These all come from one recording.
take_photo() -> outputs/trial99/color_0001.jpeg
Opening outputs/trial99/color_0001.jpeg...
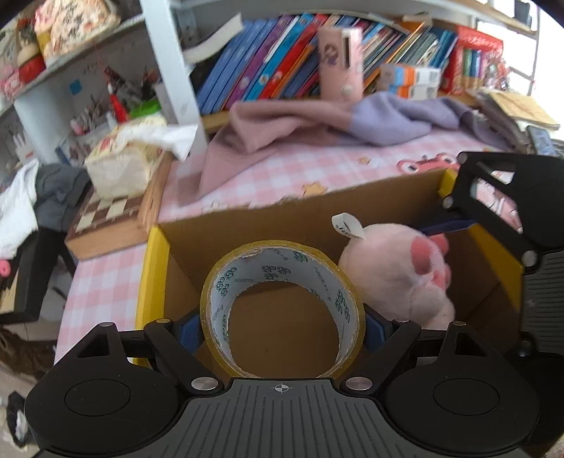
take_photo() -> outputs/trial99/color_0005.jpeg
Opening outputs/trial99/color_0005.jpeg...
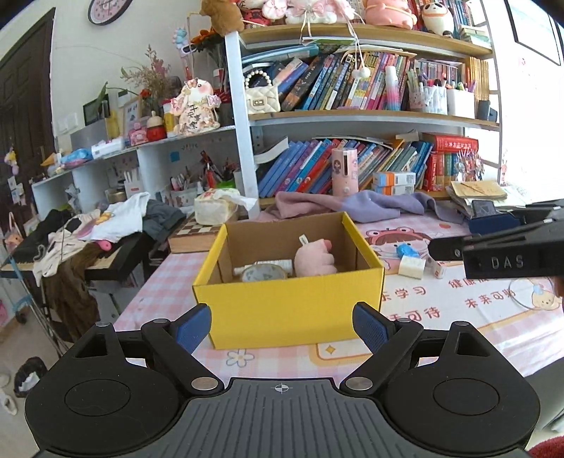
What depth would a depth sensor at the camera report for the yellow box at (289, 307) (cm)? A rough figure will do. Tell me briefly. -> Looks like 33cm.
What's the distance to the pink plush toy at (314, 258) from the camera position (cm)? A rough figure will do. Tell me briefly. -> Around 45cm.
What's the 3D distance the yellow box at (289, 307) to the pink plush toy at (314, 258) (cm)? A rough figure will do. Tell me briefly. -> Straight line: 15cm.
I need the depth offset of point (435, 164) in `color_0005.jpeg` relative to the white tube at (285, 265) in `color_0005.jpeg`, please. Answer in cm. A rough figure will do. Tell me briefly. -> 31cm farther.
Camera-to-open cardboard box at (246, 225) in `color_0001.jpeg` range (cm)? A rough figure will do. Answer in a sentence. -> It's 19cm away.
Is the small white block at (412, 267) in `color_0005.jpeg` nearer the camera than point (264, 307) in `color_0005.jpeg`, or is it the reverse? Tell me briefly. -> Point (264, 307) in `color_0005.jpeg`, it seems.
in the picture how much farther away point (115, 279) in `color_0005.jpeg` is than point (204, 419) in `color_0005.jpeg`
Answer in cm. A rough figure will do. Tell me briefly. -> About 57cm further away.
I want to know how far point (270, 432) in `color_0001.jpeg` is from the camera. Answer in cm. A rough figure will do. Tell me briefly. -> Close to 4cm.
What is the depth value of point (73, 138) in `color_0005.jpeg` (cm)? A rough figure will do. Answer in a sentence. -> That's 96cm.
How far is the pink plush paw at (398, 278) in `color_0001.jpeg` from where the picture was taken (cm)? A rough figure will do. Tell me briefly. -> About 13cm from the camera.
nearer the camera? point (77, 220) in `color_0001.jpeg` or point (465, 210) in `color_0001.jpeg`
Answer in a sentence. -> Point (465, 210) in `color_0001.jpeg` is the nearer one.
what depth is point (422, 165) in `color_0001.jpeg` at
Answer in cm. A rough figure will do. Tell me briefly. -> Estimated at 38cm.
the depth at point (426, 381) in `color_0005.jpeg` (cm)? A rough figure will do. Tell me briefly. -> 6cm or so.
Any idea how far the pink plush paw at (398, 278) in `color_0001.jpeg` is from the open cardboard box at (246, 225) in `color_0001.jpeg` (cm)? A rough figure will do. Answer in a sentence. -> It's about 11cm.
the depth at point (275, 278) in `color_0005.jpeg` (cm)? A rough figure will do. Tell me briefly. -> Close to 49cm.
